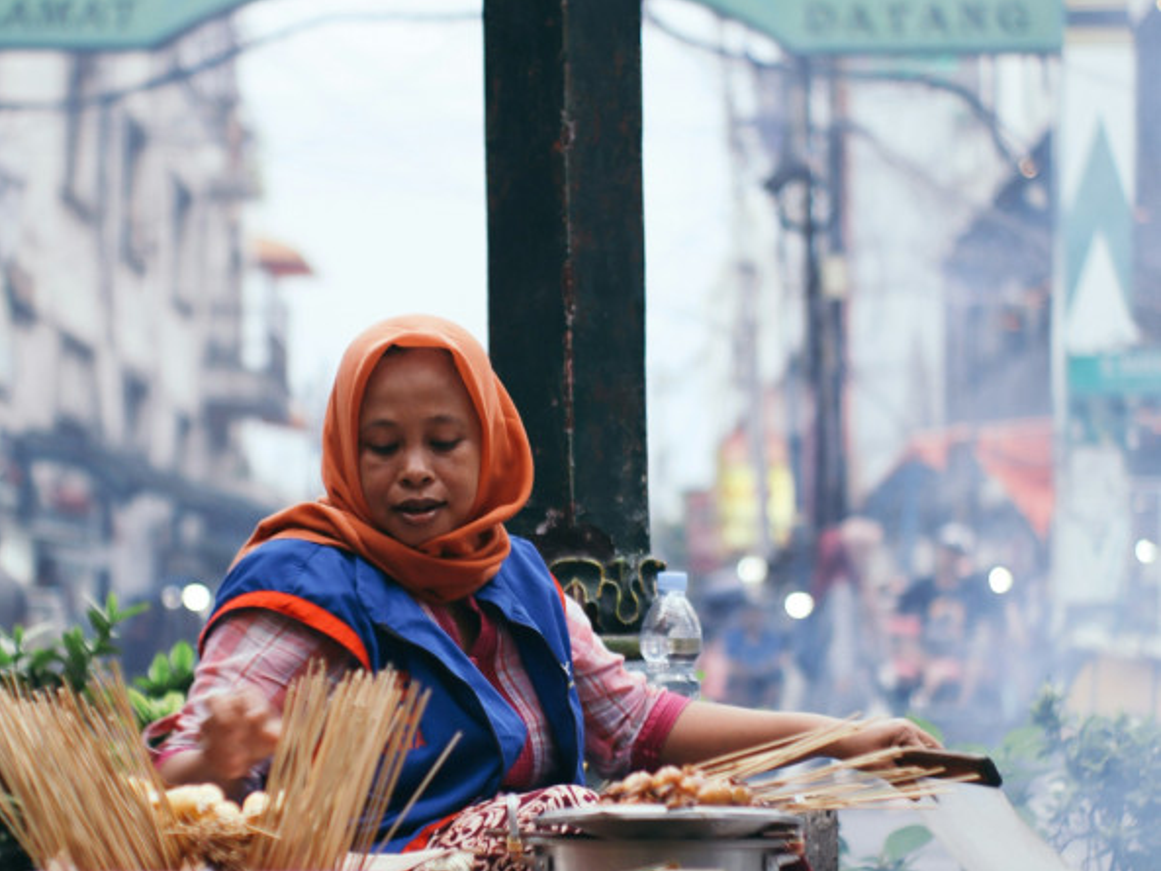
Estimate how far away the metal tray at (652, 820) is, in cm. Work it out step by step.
Edges: (533, 822), (804, 822)
True span ≈ 29.7 cm
Span in pixels = 804 − 533 = 271 px
Focal length ≈ 2010 px
Depth = focal length × true span / span in pixels = 2010 × 29.7 / 271 = 220.3 cm
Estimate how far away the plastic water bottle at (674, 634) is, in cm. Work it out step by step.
Edges: (671, 570), (671, 691)
True span ≈ 21.6 cm
Span in pixels = 691 − 570 = 121 px
Depth = focal length × true span / span in pixels = 2010 × 21.6 / 121 = 358.8 cm
